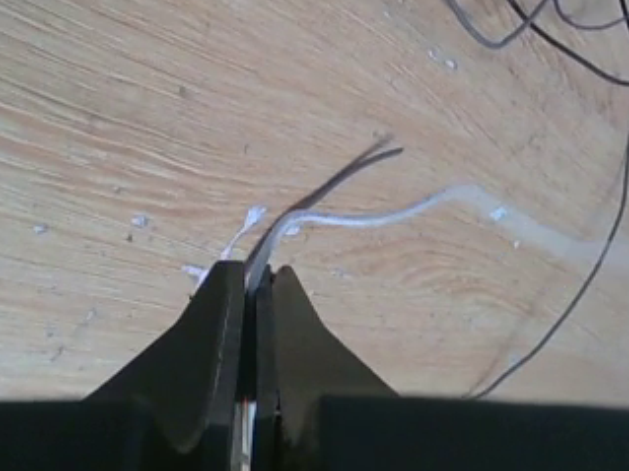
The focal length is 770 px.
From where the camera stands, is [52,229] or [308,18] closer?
[52,229]

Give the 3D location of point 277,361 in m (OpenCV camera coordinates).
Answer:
(-0.005, 0.015, 0.094)

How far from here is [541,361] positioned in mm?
534

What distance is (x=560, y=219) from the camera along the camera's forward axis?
0.485 metres

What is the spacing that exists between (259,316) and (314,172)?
197mm

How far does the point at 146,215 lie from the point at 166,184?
0.041 ft

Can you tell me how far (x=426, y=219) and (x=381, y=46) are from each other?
9.8 cm

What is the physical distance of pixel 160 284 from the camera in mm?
265

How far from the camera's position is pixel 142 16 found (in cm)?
22.7

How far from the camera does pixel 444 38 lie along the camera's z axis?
1.118 ft

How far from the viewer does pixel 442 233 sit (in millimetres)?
390

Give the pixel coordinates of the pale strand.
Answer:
(446, 200)

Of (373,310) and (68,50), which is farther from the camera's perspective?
(373,310)

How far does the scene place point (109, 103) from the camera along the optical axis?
227 mm

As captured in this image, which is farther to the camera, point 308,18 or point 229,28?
point 308,18

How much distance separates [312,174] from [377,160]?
0.034 m

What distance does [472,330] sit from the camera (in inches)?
17.56

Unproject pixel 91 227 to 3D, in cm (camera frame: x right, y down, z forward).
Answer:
(-7.0, -0.2, 23.7)
